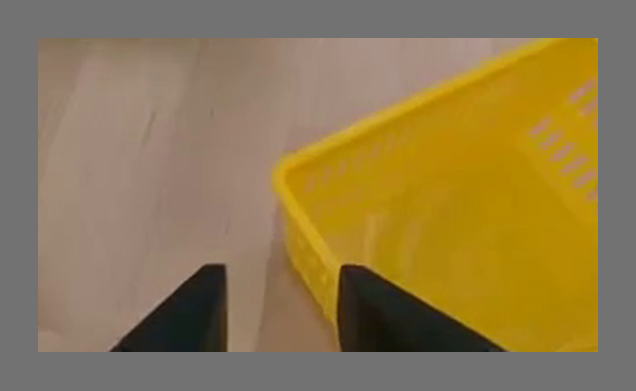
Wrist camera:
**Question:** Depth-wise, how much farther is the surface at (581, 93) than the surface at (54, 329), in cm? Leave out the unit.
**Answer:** 6.2

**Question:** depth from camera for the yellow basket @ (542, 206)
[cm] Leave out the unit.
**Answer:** 27.7

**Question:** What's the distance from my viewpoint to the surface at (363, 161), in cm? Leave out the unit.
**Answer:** 21.7

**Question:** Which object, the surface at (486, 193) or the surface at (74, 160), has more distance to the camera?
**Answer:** surface at (486, 193)

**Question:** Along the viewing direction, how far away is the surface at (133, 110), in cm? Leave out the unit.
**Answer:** 24.7

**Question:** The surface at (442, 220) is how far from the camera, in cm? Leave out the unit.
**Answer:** 26.1

